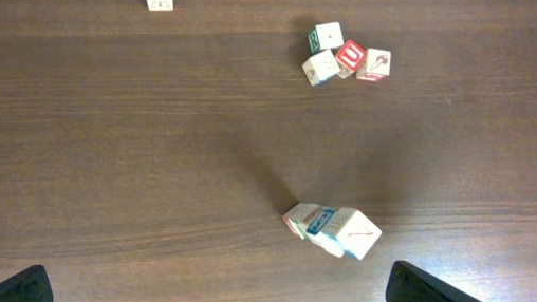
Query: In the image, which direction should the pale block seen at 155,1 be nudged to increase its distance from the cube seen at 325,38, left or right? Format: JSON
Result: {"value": "left"}
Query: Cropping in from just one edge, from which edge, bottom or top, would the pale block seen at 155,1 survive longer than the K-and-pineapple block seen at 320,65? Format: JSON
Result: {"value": "bottom"}
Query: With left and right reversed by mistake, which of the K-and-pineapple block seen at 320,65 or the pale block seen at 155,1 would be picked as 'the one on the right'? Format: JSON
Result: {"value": "the pale block"}
